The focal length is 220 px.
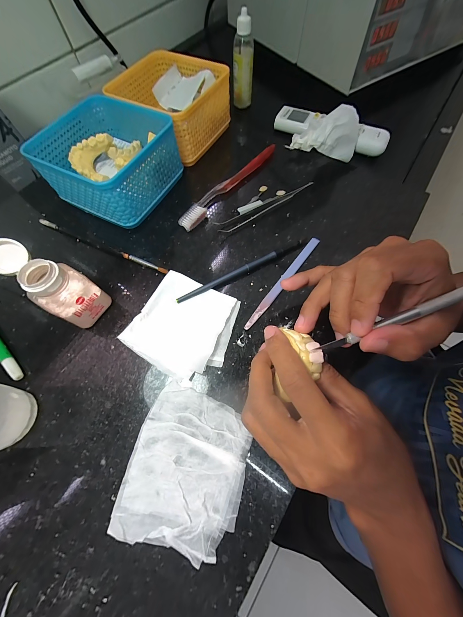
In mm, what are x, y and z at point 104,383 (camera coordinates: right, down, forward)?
(-117, 70, 201)

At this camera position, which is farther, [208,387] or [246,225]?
[246,225]

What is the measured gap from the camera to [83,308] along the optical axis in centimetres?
20.0

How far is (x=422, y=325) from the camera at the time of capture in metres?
0.140

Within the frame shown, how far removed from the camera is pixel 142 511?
164mm

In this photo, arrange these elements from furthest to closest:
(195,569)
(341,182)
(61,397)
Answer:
1. (341,182)
2. (61,397)
3. (195,569)

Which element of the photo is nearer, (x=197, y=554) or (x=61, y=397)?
(x=197, y=554)

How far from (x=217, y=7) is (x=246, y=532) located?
918 millimetres

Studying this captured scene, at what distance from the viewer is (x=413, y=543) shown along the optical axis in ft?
0.495

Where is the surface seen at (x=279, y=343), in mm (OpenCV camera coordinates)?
(32, 24, 145)

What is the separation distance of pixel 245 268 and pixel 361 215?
165 millimetres

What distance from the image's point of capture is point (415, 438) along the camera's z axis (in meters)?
0.246

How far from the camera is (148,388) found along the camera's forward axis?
0.199 meters

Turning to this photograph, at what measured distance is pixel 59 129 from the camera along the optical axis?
0.262 meters

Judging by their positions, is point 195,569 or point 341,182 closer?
point 195,569

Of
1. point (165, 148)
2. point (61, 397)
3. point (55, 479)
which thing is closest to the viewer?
point (55, 479)

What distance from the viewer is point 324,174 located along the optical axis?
31.2 centimetres

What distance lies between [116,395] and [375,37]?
1.944ft

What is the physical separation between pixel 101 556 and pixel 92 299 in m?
0.196

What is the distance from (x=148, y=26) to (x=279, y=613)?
1744mm

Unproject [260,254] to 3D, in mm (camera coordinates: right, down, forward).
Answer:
(34, -63, 253)

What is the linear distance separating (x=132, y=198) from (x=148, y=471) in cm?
27.0

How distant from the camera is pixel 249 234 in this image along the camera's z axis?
263 mm
